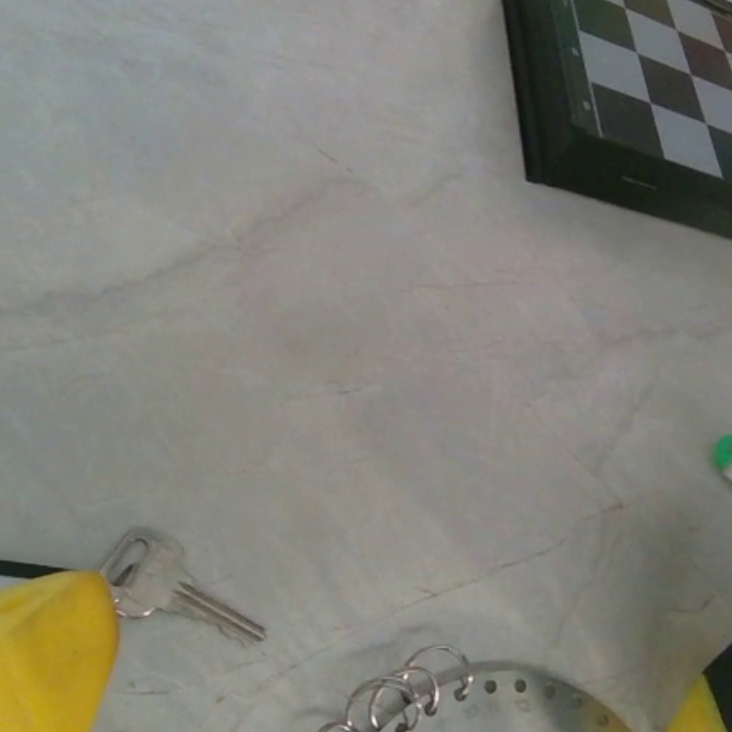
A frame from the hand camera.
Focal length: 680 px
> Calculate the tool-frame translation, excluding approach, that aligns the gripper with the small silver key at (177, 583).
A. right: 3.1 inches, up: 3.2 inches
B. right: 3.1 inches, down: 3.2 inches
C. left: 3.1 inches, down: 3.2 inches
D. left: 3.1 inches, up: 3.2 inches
C. left: 3.1 inches, down: 3.2 inches
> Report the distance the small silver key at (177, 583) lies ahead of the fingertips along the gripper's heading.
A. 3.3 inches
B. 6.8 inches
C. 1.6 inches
A. 3.3 inches
